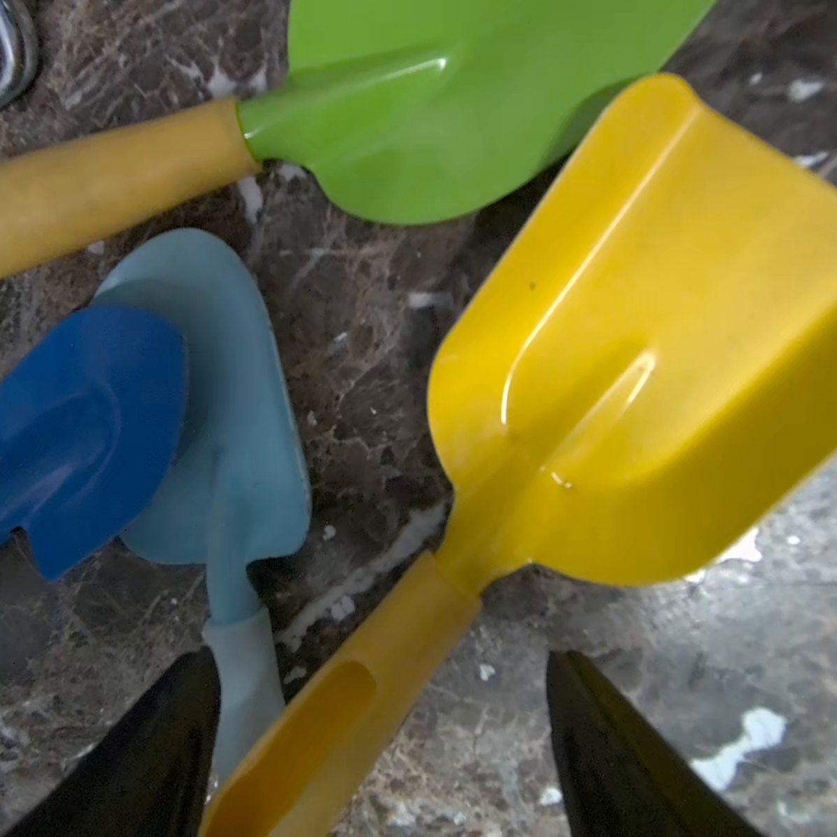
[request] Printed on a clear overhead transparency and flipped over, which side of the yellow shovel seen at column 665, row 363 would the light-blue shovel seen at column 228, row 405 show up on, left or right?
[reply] right
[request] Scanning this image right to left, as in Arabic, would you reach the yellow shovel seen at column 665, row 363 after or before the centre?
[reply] before
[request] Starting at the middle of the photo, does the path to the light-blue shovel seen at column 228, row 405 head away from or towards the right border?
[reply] away from
